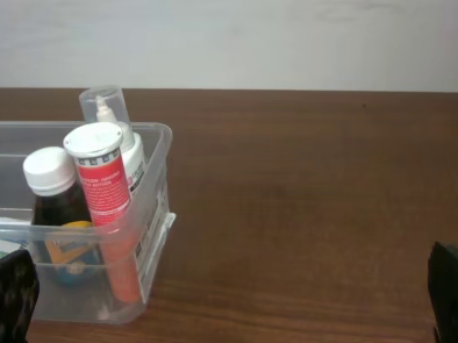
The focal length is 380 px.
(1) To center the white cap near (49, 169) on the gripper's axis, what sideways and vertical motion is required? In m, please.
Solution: Left by 0.113 meters; down by 0.055 meters
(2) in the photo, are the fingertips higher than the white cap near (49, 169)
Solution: Nope
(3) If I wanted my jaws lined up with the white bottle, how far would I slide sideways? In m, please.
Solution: Left by 0.066 meters
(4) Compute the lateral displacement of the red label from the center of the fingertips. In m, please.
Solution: Left by 0.070 meters
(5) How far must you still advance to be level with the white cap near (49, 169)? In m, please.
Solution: 0.145 meters
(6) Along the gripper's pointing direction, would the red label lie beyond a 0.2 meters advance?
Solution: Nope
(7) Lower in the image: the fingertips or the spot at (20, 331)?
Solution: The spot at (20, 331)
